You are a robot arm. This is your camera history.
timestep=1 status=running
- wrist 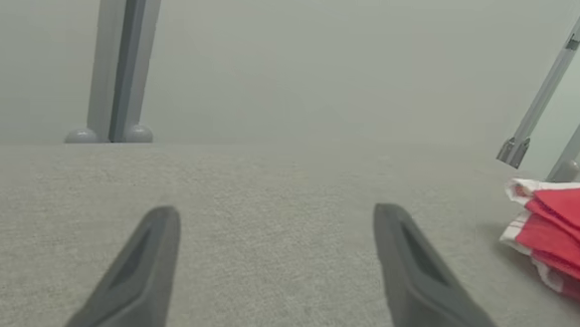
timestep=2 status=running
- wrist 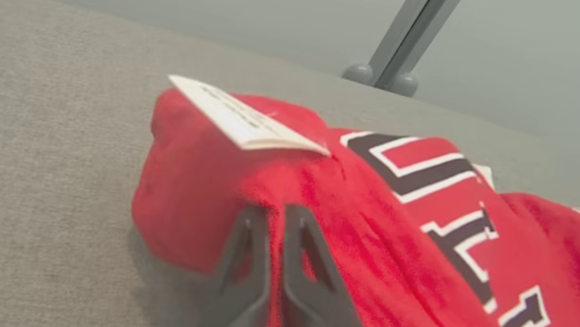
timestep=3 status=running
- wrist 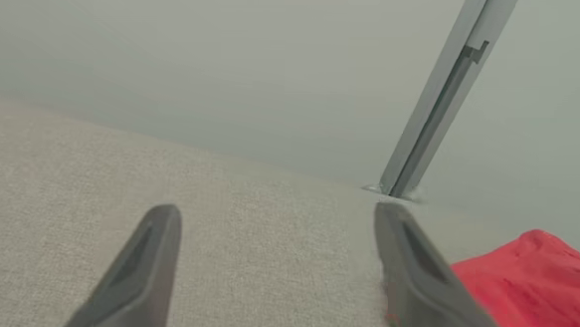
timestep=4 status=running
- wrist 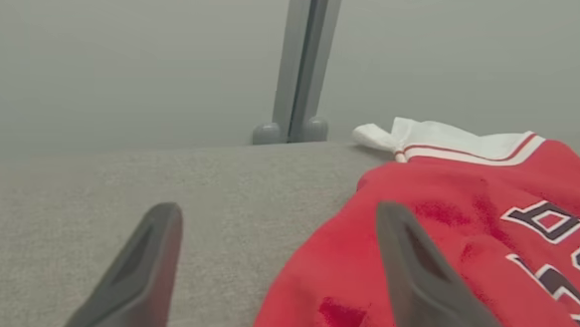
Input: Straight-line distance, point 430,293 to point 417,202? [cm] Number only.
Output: 18.5
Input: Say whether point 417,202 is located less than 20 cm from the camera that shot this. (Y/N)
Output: N
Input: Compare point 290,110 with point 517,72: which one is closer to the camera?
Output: point 290,110
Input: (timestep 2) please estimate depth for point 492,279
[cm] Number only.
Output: 15.0
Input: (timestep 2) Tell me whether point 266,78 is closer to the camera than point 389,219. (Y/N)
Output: N
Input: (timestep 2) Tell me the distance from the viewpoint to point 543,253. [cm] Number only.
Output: 17.9
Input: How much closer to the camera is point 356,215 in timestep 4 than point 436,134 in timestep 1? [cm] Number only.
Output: 81.5
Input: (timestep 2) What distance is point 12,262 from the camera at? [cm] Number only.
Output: 15.8
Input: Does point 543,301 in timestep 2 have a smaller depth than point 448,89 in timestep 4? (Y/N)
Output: Y
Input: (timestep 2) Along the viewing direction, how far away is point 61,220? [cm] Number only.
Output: 17.7
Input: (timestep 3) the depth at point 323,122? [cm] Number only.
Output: 74.0
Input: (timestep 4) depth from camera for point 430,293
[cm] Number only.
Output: 8.1
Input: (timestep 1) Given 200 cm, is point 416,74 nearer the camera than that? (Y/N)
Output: Y
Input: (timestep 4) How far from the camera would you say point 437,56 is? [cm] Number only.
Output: 71.9
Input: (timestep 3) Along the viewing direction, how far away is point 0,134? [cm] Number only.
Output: 36.3
